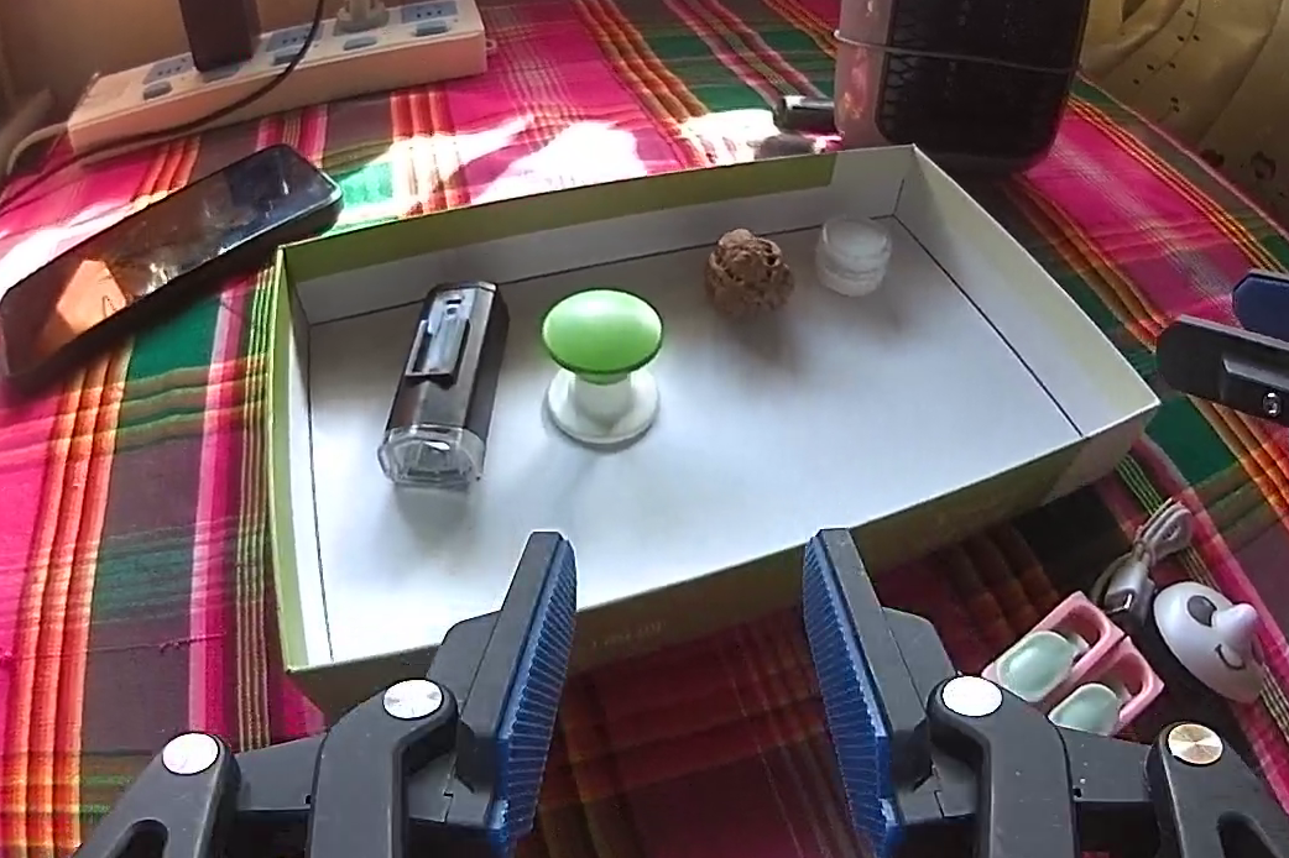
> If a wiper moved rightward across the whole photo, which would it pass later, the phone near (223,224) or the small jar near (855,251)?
The small jar
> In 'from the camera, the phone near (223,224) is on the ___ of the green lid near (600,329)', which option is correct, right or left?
Left
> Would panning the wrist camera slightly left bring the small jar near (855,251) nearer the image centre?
No
